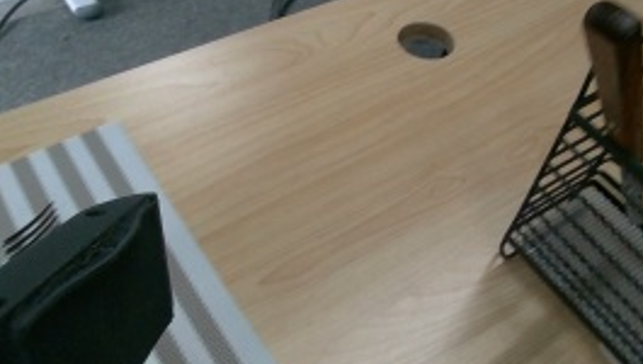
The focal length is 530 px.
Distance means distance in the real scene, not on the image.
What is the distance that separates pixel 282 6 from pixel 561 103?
130.9 cm

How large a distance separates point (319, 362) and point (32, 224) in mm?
193

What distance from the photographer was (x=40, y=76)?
4.584 ft

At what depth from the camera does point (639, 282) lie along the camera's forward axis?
290mm

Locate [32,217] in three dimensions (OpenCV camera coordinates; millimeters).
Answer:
(-175, 22, 340)

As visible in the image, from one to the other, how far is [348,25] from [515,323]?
0.293 m

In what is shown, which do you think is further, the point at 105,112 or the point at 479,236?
the point at 105,112

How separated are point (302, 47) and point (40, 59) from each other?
121.9cm

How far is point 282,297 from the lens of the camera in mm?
306

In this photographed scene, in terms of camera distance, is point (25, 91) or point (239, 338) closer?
point (239, 338)

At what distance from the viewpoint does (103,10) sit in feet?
5.147

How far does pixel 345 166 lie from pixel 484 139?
4.19 inches

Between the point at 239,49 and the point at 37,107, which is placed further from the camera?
the point at 239,49

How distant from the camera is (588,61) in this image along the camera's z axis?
1.452 ft

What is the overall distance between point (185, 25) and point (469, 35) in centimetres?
121.5

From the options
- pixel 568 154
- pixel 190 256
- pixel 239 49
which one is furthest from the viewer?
pixel 239 49

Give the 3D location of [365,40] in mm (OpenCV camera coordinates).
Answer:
(38, -120, 456)

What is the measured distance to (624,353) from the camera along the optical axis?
0.260 m

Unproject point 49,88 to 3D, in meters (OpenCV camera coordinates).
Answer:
(-0.651, -0.222, 1.369)

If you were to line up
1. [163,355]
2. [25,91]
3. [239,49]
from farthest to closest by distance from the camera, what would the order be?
[25,91] > [239,49] > [163,355]

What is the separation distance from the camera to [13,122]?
393 mm

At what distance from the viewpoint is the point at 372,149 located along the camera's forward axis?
37.8 centimetres

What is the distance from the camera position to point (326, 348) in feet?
0.937
